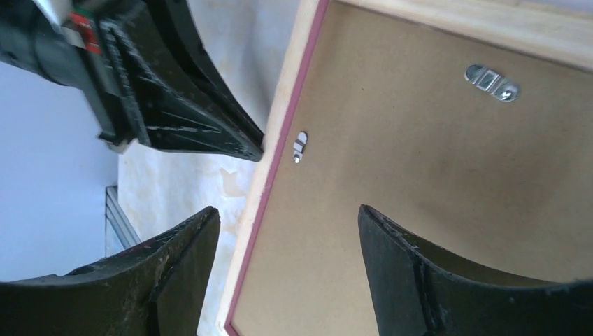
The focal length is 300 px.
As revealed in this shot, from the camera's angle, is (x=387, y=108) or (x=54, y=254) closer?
(x=387, y=108)

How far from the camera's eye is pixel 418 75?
14.9 centimetres

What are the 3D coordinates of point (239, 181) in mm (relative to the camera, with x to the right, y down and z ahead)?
(-54, 11, 285)

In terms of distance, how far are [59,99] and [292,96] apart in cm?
48.0

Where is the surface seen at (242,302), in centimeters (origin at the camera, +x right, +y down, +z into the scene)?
(-5.4, 13.2, 30.1)

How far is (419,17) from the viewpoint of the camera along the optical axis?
0.142 m

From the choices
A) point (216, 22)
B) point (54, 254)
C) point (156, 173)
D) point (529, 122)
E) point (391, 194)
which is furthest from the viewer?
point (54, 254)

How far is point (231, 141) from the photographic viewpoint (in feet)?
0.699

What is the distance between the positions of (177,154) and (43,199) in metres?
0.374

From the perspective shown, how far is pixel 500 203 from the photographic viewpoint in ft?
0.435

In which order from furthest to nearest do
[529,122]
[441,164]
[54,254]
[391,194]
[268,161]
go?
[54,254]
[268,161]
[391,194]
[441,164]
[529,122]

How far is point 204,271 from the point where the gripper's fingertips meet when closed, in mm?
47

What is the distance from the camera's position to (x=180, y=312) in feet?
0.320

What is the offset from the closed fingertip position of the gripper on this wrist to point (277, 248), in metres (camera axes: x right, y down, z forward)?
(-0.011, 0.043, 0.099)

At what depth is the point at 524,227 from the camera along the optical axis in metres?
0.129

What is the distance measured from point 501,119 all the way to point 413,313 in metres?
0.095

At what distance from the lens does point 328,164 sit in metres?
0.198

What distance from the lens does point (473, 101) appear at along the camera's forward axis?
13.5cm

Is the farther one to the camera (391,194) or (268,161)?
(268,161)

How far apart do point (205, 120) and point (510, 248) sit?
0.591 ft

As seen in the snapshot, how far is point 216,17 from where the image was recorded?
27.6 cm

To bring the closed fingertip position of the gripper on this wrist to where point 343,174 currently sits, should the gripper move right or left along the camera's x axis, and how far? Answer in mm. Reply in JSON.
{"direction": "right", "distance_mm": 33}

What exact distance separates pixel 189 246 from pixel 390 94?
0.124 m

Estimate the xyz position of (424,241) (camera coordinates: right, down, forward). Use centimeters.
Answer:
(4.2, 2.3, 9.8)

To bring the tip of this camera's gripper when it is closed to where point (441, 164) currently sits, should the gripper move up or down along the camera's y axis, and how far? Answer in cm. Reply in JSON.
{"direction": "up", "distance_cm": 2.3}

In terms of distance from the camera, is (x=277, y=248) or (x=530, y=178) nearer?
(x=530, y=178)

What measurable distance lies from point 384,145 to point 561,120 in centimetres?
7.5
